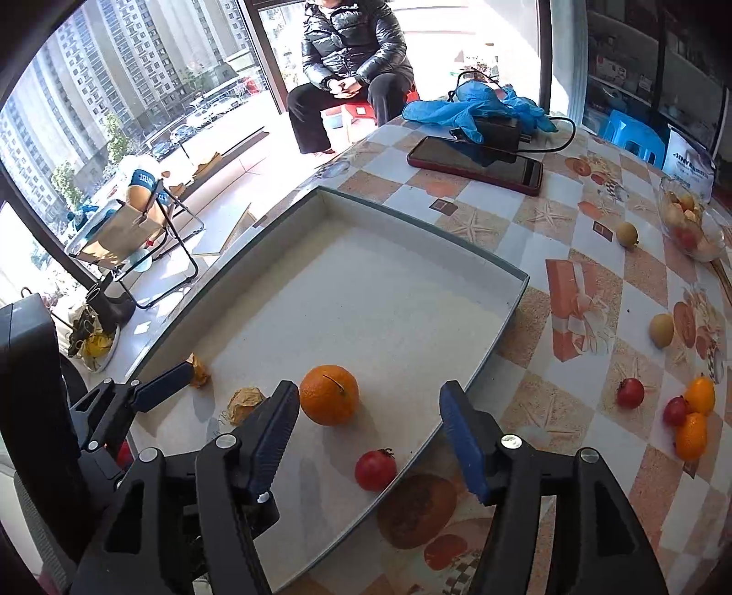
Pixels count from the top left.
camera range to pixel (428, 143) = 31.7 centimetres
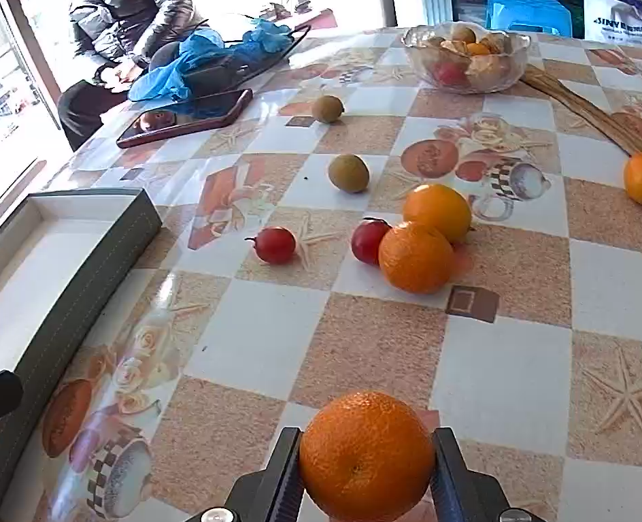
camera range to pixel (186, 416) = 19.3 centimetres
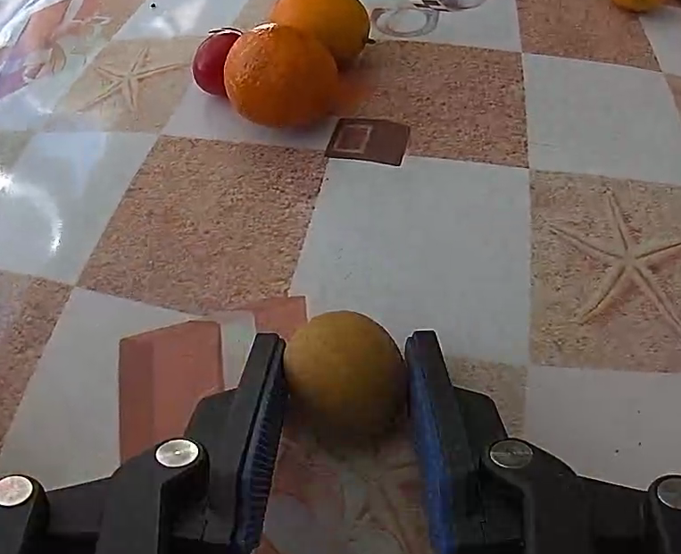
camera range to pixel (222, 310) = 14.6 centimetres
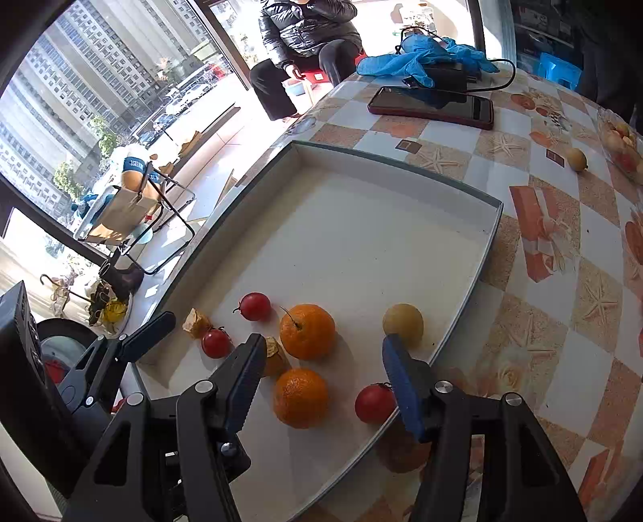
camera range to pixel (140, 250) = 138.0 centimetres
